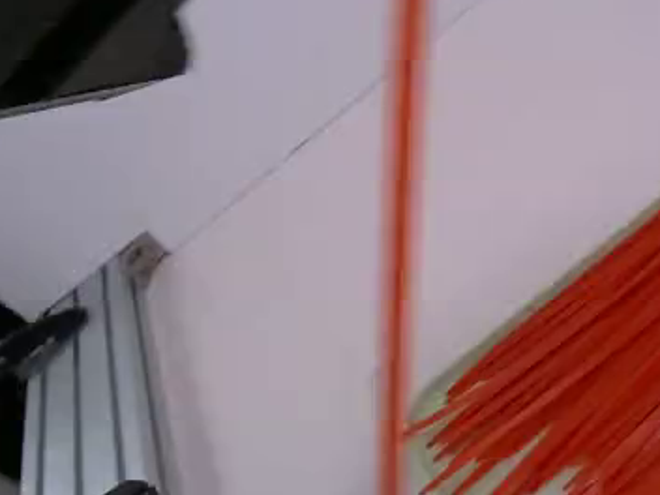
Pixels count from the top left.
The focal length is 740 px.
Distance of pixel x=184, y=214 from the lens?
~824 millimetres.
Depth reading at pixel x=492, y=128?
~626 millimetres.
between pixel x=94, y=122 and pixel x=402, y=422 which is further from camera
Pixel x=94, y=122.
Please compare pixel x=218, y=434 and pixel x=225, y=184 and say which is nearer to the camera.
Pixel x=218, y=434.
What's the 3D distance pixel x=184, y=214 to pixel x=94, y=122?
~133 millimetres.
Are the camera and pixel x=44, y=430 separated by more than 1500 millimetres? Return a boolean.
False
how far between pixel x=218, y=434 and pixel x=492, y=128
~336 millimetres.
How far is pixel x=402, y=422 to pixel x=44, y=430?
~354 millimetres.
